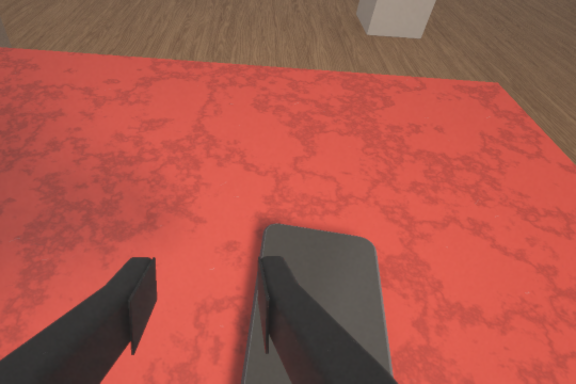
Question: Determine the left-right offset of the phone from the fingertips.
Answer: 6.9 cm right.

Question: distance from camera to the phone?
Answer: Roughly 21.7 cm.

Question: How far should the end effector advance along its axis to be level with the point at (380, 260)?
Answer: Looks like 9.3 cm.

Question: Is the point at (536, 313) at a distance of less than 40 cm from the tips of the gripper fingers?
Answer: yes

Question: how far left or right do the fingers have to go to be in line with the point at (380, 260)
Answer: My estimate is 10.7 cm right.

